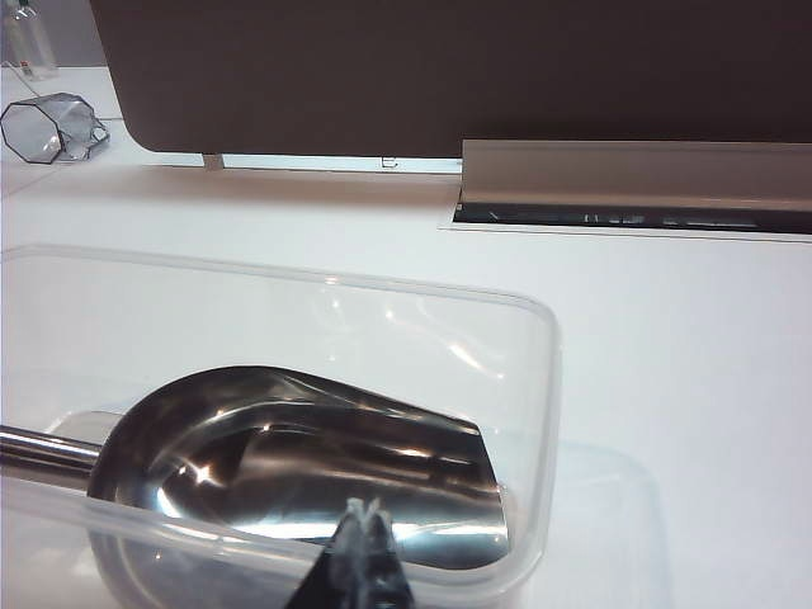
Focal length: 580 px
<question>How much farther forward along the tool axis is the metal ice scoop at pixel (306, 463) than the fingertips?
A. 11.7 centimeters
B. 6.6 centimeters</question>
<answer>A</answer>
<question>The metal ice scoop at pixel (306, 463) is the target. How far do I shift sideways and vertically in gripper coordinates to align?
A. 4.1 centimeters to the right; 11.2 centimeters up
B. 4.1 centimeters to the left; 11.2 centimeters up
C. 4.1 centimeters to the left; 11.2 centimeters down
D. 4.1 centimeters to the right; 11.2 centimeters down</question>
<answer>C</answer>
